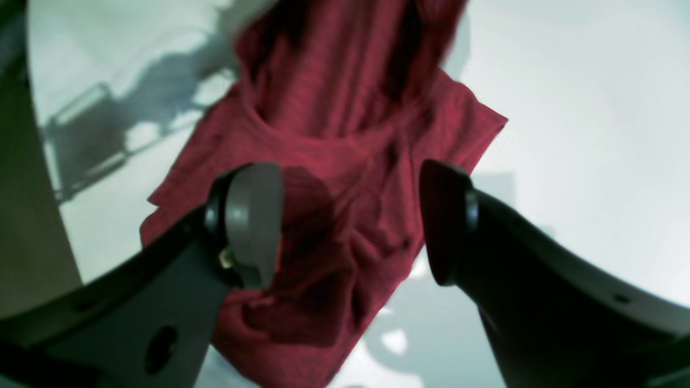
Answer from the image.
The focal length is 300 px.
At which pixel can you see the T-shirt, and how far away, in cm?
(345, 145), 21.6 cm
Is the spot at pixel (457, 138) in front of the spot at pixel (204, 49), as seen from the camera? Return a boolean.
True
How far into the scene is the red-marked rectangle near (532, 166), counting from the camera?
I can't see the red-marked rectangle here.
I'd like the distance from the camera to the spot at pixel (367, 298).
The spot at pixel (367, 298) sits about 19.4 cm away.
